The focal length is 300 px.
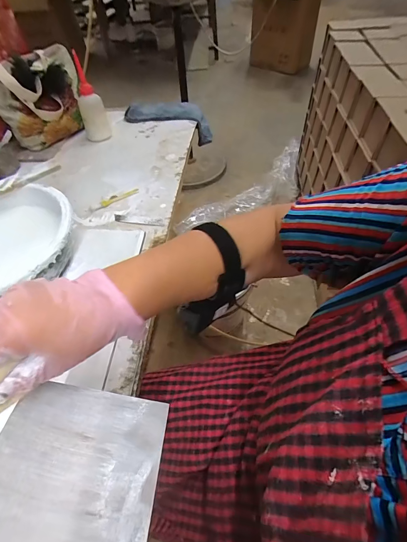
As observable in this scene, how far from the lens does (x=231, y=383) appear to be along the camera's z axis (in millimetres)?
420

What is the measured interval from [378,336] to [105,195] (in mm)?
551

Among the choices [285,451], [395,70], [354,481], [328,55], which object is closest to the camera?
[354,481]

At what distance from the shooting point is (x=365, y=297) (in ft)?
0.789

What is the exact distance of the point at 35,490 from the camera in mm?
187

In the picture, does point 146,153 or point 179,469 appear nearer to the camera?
point 179,469

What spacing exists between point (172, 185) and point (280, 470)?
0.523 meters

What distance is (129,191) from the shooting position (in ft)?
1.999

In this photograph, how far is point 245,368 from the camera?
0.435 meters

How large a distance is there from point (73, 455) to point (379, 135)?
1063mm

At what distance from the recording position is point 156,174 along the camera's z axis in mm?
643

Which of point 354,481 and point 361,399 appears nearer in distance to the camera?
point 354,481

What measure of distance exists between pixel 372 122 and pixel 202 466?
953 millimetres

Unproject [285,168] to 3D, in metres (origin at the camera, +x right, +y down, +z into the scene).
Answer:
(0.452, -0.564, 1.657)

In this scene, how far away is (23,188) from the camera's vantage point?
483mm

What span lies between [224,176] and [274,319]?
2.907 feet

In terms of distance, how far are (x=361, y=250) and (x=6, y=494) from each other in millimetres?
296

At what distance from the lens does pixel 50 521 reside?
0.178 m

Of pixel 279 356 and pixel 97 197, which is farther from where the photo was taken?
pixel 97 197

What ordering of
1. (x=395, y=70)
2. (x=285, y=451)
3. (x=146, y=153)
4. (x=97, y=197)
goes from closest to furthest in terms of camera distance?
(x=285, y=451)
(x=97, y=197)
(x=146, y=153)
(x=395, y=70)

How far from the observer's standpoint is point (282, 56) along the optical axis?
7.564 ft

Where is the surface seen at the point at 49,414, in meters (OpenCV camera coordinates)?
(-0.112, 0.105, 0.221)

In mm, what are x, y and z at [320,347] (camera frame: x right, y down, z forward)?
(98, 64, 252)
